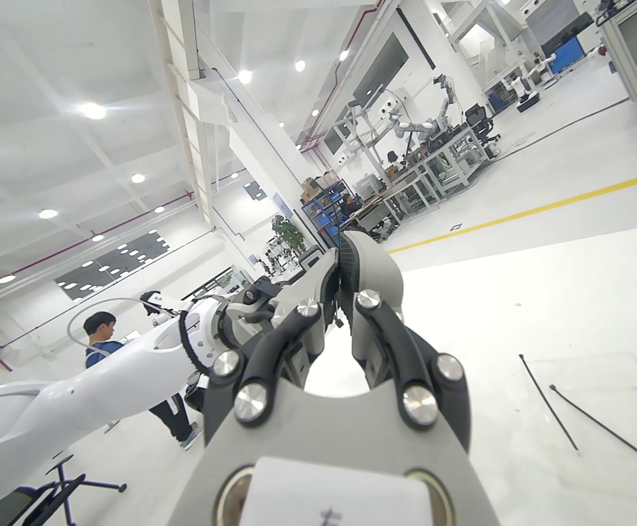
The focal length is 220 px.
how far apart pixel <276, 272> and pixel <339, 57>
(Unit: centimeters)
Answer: About 525.9 cm apart.
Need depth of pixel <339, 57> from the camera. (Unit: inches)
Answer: Its depth is about 191.8 in.
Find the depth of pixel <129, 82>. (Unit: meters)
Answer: Depth: 3.397 m.
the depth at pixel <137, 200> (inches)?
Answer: About 209.3 in from the camera.
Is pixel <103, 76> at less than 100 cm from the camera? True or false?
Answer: False.
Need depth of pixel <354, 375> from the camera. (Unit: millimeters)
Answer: Its depth is about 471 mm.
